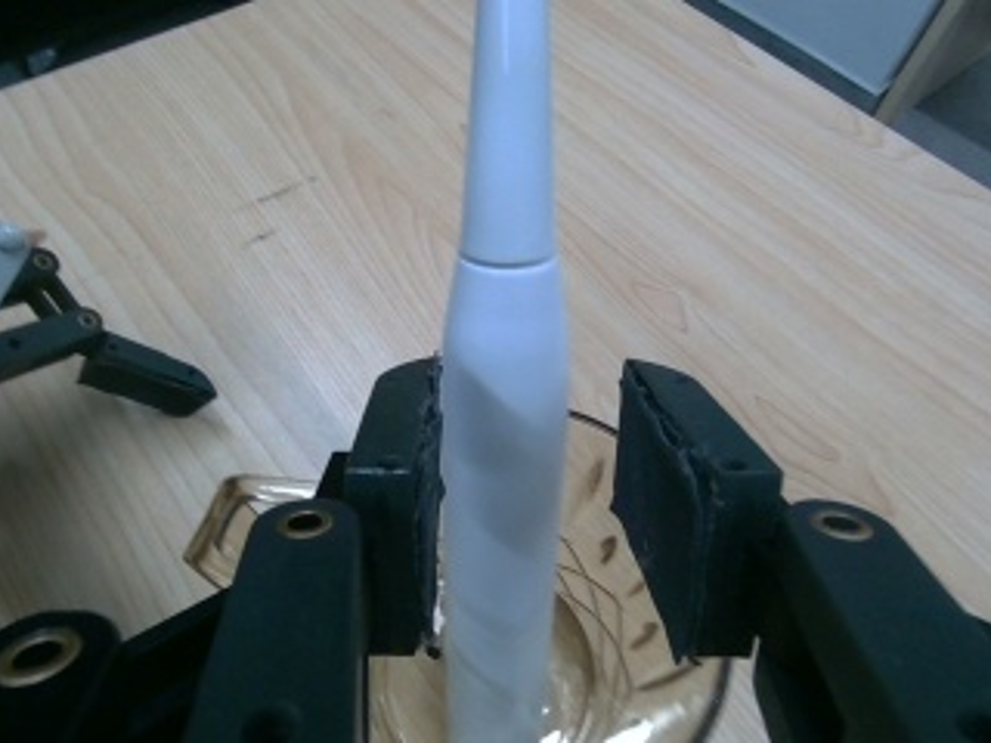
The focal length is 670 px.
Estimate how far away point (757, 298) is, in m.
0.286
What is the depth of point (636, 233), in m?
0.304
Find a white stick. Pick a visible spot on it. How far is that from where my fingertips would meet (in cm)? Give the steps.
Where the fingertips would meet: pixel (525, 422), depth ≈ 11.2 cm
White stick: pixel (509, 351), depth ≈ 8.8 cm
Ahead = object depth - fingertip depth = 8.8 - 11.2 = -2.4 cm
Right of the fingertips ≈ -0.4 cm
Down from the fingertips ≈ -1.1 cm
Distance = sqrt(ahead^2 + right^2 + down^2) = sqrt((-2.4)^2 + (-0.4)^2 + (-1.1)^2) = 2.7 cm
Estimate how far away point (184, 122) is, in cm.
33.2
